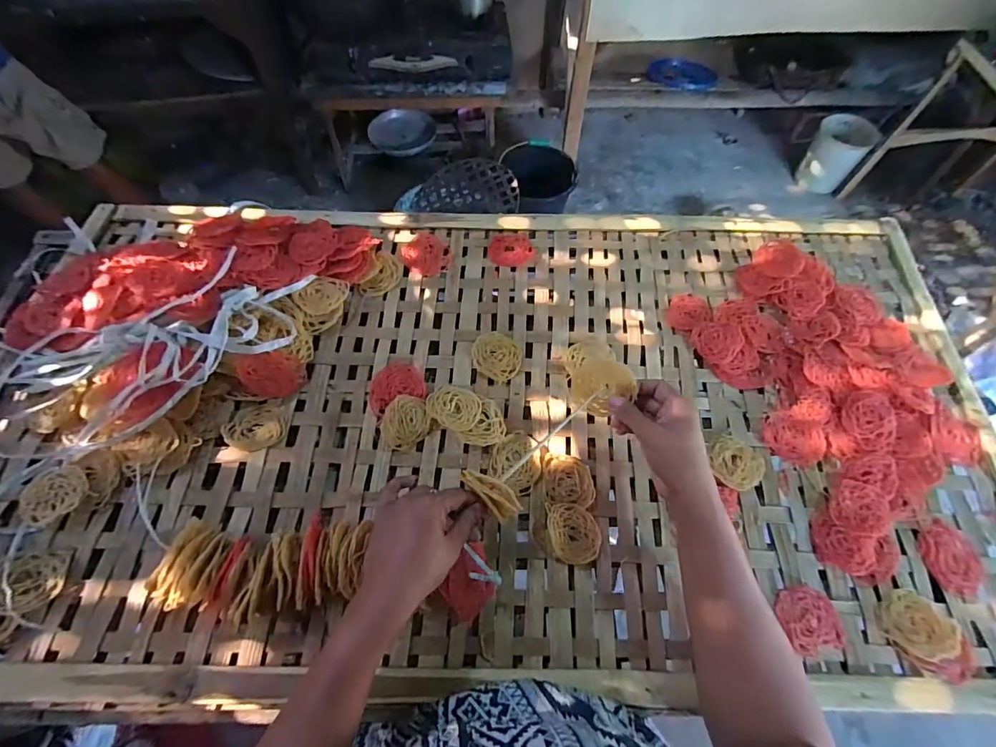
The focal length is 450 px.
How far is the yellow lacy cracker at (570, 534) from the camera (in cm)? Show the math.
Edge pixels: (574, 504), (574, 565)
Physical span ≈ 6.6 cm
Apparent span = 565 − 504 = 61 px
Depth = focal length × physical span ÷ apparent span = 450 × 6.6 ÷ 61 = 48.7 cm
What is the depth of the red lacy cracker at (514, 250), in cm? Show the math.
Edge pixels: (487, 250), (535, 250)
Physical span ≈ 6.9 cm
Apparent span = 535 − 487 = 48 px
Depth = focal length × physical span ÷ apparent span = 450 × 6.9 ÷ 48 = 64.7 cm
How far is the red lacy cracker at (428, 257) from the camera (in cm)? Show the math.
Edge pixels: (409, 241), (440, 272)
Physical span ≈ 6.4 cm
Apparent span = √((440 − 409)² + (272 − 241)²) = 44 px
Depth = focal length × physical span ÷ apparent span = 450 × 6.4 ÷ 44 = 65.5 cm
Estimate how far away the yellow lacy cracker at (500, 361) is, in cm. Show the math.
Edge pixels: (471, 358), (523, 358)
Physical span ≈ 6.6 cm
Apparent span = 523 − 471 = 52 px
Depth = focal length × physical span ÷ apparent span = 450 × 6.6 ÷ 52 = 57.1 cm
